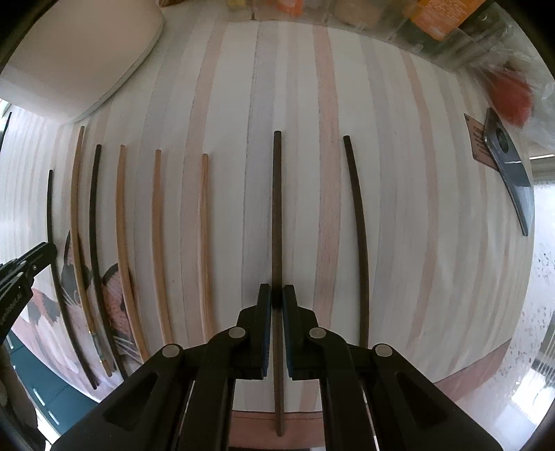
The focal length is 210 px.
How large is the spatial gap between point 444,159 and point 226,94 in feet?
0.633

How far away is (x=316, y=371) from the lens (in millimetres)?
64

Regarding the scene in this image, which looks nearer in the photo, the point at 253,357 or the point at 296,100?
the point at 253,357

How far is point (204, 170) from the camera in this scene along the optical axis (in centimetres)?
13.3

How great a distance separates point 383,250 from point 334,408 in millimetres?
125

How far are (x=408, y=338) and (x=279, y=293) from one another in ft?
0.440

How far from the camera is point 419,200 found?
14.3 cm

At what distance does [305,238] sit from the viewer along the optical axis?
0.465ft

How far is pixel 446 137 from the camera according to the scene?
0.138m

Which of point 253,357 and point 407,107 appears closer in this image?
point 253,357

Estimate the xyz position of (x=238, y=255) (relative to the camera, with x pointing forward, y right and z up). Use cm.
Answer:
(14.2, -3.0, -1.4)

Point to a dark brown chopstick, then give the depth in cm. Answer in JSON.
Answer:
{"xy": [276, 208], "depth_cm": 13.4}

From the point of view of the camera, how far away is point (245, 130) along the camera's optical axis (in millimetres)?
133

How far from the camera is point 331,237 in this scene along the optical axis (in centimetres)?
14.2

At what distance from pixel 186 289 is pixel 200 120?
12.7 centimetres

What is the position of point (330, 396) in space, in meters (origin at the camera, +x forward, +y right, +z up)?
(0.047, 0.014, -0.047)

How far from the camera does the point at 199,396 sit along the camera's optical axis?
0.044 meters

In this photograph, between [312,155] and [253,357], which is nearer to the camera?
[253,357]
